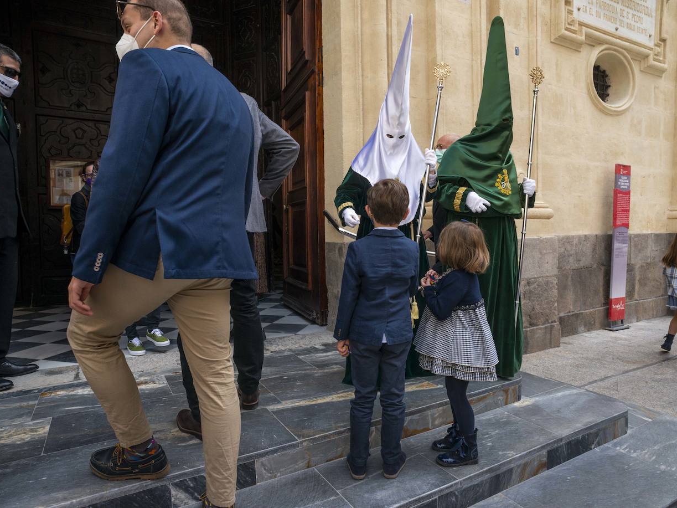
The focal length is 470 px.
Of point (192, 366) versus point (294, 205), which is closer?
point (192, 366)

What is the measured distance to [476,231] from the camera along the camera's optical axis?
7.36 ft

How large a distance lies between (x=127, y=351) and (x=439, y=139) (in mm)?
2996

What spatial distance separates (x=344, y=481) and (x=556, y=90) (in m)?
4.72

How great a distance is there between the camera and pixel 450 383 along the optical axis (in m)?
2.26

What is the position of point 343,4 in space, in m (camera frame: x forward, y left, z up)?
(4.02, -0.04, 2.15)

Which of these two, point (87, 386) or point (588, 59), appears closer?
point (87, 386)

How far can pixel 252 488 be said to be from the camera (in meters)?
2.01

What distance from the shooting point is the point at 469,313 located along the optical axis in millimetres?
2294

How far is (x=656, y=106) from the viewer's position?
20.5ft

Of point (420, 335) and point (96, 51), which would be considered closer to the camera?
point (420, 335)

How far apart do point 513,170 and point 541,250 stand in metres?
1.83

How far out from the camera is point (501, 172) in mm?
3147

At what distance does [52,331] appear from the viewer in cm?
464

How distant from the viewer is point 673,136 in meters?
6.48

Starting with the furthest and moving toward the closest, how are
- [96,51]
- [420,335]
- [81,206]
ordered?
[96,51] → [81,206] → [420,335]

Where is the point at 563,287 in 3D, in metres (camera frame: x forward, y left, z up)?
(5.36, -2.55, -0.38)

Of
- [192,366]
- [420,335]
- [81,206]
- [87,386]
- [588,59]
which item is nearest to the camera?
[192,366]

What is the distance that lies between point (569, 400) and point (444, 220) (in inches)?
55.8

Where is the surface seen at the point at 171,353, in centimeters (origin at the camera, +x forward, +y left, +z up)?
(363, 131, -77)

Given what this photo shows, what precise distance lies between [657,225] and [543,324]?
298cm

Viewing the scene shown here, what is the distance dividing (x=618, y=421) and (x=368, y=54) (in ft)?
10.9

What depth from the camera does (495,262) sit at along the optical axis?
321 centimetres
